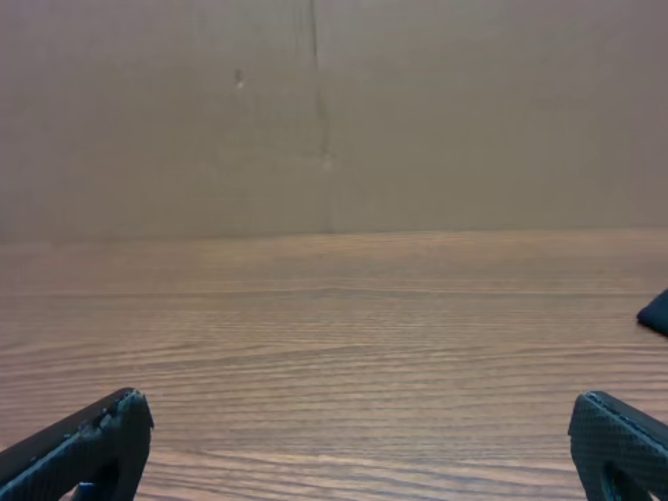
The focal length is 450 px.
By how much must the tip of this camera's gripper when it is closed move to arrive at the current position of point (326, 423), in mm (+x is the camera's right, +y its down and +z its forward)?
(-10, 93, 240)

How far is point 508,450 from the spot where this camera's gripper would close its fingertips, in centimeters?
24.9

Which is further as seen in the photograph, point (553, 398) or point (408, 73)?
point (408, 73)

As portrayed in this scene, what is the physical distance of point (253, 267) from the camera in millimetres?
581

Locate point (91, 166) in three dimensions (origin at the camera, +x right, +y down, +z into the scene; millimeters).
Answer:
(-345, -120, 661)

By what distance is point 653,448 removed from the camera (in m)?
0.067

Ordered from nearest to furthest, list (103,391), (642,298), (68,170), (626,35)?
(103,391), (642,298), (626,35), (68,170)

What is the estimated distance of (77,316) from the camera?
514 mm

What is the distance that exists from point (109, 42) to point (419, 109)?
0.398 m

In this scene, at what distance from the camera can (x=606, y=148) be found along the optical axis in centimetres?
54.5

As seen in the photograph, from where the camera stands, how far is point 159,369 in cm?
41.4

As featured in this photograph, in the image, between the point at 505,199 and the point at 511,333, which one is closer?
the point at 511,333

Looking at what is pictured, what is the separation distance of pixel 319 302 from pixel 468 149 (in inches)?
10.97

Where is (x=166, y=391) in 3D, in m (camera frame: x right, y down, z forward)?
(-0.140, 0.118, 0.385)

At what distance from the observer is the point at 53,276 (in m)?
0.614

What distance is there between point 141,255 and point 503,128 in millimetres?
516

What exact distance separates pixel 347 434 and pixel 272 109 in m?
0.421

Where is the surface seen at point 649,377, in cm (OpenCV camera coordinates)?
(24.6, 9.9, 33.6)

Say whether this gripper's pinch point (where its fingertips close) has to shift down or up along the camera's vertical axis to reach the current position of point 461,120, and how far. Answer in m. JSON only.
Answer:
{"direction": "up", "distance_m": 0.199}

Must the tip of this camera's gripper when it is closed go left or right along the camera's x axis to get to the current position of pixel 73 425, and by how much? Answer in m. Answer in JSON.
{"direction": "left", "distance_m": 0.048}

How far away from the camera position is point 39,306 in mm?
542

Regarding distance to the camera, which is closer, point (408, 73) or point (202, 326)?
point (202, 326)

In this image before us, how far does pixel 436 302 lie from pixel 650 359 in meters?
0.192

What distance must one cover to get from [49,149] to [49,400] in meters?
0.413

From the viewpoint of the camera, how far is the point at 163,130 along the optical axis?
2.034ft

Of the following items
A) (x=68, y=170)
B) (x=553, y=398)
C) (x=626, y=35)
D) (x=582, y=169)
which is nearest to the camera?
(x=553, y=398)

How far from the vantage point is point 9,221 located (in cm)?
72.9
